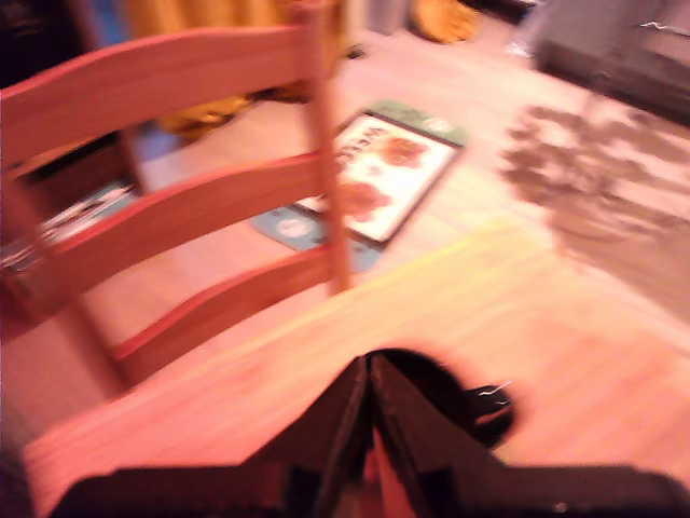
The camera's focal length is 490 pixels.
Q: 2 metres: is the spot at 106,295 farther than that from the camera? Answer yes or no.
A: no
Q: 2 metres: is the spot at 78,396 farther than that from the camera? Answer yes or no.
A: no
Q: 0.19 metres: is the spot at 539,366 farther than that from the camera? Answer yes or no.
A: yes
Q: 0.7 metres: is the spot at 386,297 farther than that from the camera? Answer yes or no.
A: no
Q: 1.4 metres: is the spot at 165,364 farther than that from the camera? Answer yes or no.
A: no
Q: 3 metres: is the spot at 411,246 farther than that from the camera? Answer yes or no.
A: no
